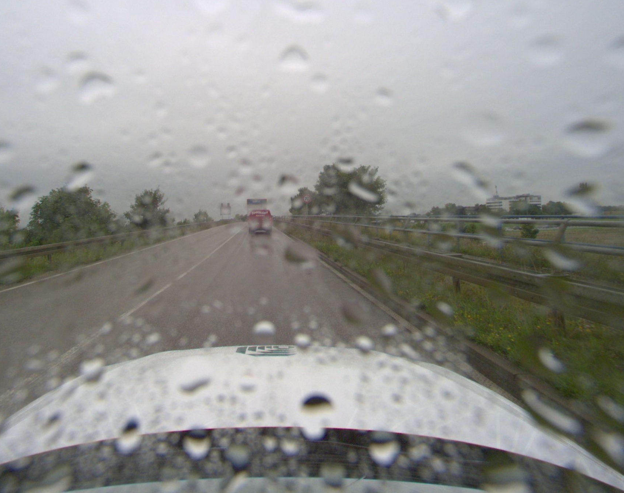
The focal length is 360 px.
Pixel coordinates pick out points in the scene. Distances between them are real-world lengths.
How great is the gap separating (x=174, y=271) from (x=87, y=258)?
15.4 feet

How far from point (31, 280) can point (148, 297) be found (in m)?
4.24

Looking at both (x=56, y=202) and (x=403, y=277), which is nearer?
(x=403, y=277)

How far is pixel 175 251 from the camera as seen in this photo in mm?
14866

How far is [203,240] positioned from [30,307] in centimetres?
1526

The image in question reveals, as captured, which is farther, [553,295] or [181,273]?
[181,273]

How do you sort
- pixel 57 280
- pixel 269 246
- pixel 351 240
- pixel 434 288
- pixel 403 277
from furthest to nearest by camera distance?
pixel 269 246 → pixel 351 240 → pixel 57 280 → pixel 403 277 → pixel 434 288

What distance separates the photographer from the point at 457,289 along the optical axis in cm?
632

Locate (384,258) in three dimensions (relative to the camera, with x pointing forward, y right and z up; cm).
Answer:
(911, 171, -26)

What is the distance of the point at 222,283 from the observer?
308 inches

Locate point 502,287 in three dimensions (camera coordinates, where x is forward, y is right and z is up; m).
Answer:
(4.67, 2.21, -0.45)

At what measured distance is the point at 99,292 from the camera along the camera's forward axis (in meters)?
6.85

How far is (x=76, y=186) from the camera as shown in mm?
19530

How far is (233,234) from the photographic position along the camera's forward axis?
2720 centimetres

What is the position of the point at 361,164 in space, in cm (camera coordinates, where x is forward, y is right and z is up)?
(3220, 432, 727)

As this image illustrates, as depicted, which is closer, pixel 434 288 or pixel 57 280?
pixel 434 288

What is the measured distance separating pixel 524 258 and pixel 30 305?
10.9 metres

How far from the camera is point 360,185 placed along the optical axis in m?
32.3

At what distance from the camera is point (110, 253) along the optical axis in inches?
543

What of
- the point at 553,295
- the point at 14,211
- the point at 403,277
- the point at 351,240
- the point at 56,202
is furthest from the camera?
the point at 56,202

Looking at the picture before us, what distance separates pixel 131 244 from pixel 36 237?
582 cm

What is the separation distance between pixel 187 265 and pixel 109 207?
12776mm

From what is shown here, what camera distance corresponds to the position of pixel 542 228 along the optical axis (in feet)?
260
